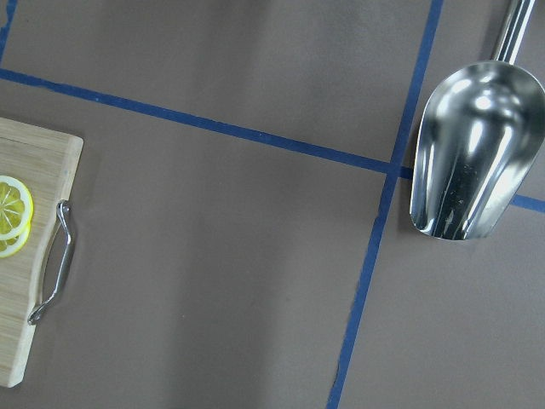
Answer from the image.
camera to the point at column 440, row 95 distance pls
A. 12 inches
B. 4 inches
C. 6 inches
D. 8 inches
Answer: A. 12 inches
How distant is the point at column 141, row 194 from the point at column 135, row 97?
A. 7 inches
B. 4 inches
C. 14 inches
D. 2 inches
Answer: B. 4 inches
Camera-to-point at column 83, row 327 range?
A. 50 inches
B. 15 inches
C. 27 inches
D. 8 inches
Answer: B. 15 inches
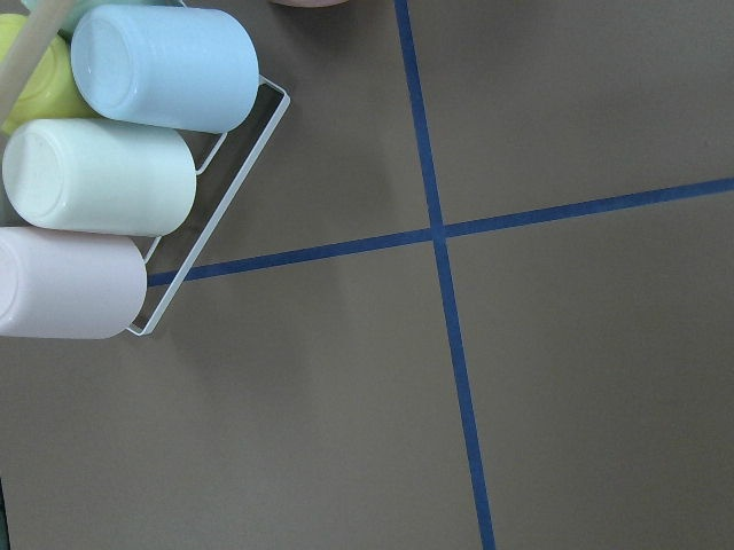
camera to the point at column 690, row 448 distance pls
A. 16 inches
B. 22 inches
C. 11 inches
Answer: A. 16 inches
How distant is the point at column 283, row 191 from the point at column 228, row 215?
A. 5 inches
B. 3 inches
C. 1 inch
D. 2 inches
Answer: D. 2 inches
Camera-to-point at column 32, row 55 range?
A. 11 inches
B. 5 inches
Answer: A. 11 inches
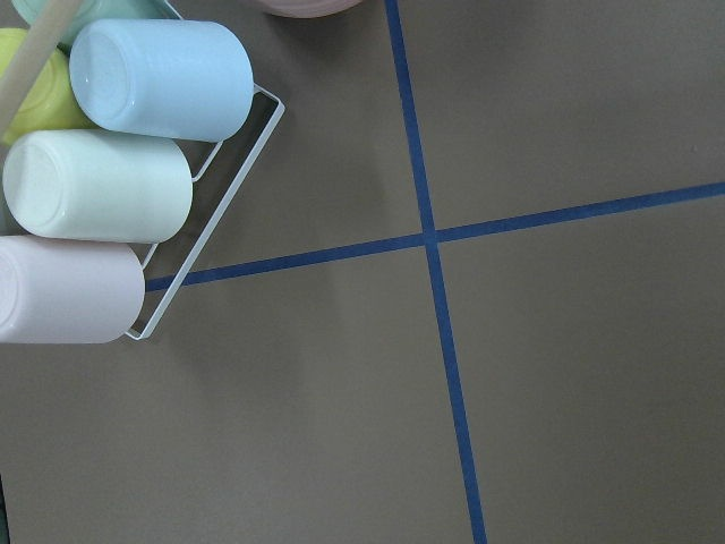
camera to the point at column 225, row 159 distance pls
A. 17 inches
B. 24 inches
Answer: A. 17 inches
How distant is the point at column 195, row 499 from the point at column 225, row 159?
A. 7 inches
B. 11 inches
Answer: B. 11 inches
Camera-to-point at column 195, row 499 range?
A. 42 inches
B. 27 inches
C. 17 inches
Answer: C. 17 inches
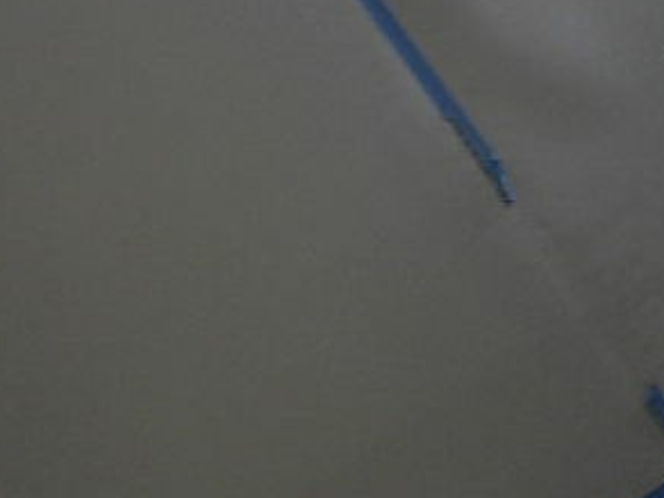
camera to the point at column 312, row 62 distance pls
A. 21 inches
B. 32 inches
Answer: A. 21 inches
How distant is the point at column 626, row 121 from the point at column 458, row 96?
A. 3 inches
B. 2 inches
Answer: A. 3 inches
Camera-to-point at column 612, row 214 range?
A. 19 inches
B. 92 inches
C. 42 inches
Answer: A. 19 inches
